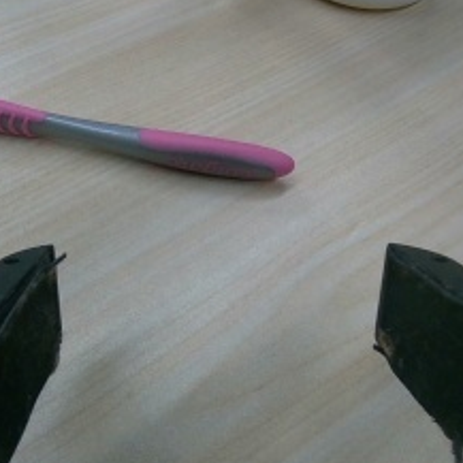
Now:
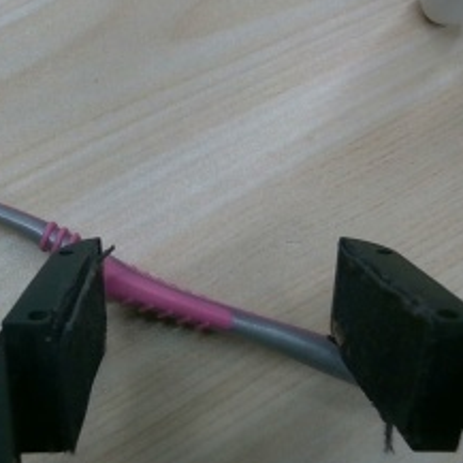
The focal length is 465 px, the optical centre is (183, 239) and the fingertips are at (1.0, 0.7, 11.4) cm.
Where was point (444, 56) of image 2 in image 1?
out of view
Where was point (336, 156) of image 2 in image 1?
[141, 46]
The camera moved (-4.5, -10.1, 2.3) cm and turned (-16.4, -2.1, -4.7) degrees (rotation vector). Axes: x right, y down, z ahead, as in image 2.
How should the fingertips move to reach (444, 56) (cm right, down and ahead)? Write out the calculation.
Same point in image 1: out of view, so can't triangulate
Depth by eye: about 13.7 cm
Right of the camera: about 7.8 cm
Down from the camera: about -5.5 cm
Offset = (right, down, depth) - fingertips = (7.8, -5.5, 13.7) - (1.0, 0.7, 11.4) = (6.8, -6.2, 2.3) cm
Between the fingers? no
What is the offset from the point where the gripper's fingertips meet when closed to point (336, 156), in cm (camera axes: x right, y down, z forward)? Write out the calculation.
Same point in image 1: (141, 46)
Lens distortion: small
Corrected for the turn = (141, 46) rotated by (16.4, 2.1, 4.7) degrees = (177, -139)
Parallax in y = -139 - 156 = -295 px
Pixels from centre = -139 - 239 = -378 px
Depth = (focal length * move down - pixels from centre * move ahead) / parallax = (465 * (-10.1) - (-378) * 2.3) / (-295) = (-4696.5 - (-869.4)) / (-295) = -3827.1 / (-295) = 13.0 cm
Right of the camera = (x - centre x) * depth / focal length = (336 - 183) * 13.0 / 465 = 4.3 cm
Down from the camera = (y - centre y) * depth / focal length = (156 - 239) * 13.0 / 465 = -2.3 cm
Offset = (right, down, depth) - fingertips = (4.3, -2.3, 13.0) - (1.0, 0.7, 11.4) = (3.3, -3.0, 1.6) cm
Between the fingers? no
